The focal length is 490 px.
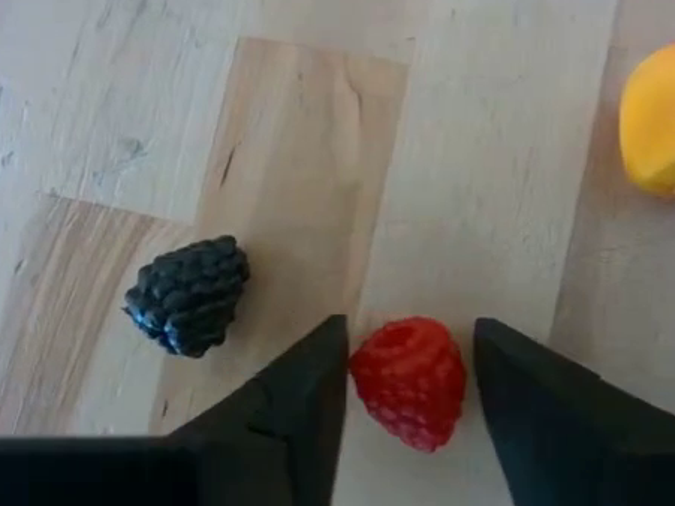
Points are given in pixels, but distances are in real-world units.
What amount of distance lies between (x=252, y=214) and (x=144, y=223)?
2.6 cm

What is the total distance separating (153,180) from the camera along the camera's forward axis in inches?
4.63

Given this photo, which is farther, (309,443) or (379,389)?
(379,389)

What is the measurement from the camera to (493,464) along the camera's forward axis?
0.341 feet

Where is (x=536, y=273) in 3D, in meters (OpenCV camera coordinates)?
(0.044, 0.004, 0.104)

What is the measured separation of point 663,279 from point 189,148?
0.111m

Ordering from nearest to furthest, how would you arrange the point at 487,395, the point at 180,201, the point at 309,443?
the point at 309,443
the point at 487,395
the point at 180,201

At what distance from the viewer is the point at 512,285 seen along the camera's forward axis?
4.12 inches

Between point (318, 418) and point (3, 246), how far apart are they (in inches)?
3.77

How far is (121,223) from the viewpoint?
119 millimetres

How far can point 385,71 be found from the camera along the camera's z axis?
0.362 ft

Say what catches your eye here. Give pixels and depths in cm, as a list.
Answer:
- red raspberry (410, 382): 9.5 cm
- blackberry (189, 295): 10.0 cm

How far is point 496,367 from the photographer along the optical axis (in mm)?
90

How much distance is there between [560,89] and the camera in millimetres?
104

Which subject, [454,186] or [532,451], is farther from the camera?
[454,186]

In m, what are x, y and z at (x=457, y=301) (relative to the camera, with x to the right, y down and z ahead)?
(0.027, 0.011, 0.106)

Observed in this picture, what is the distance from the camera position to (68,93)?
0.122m
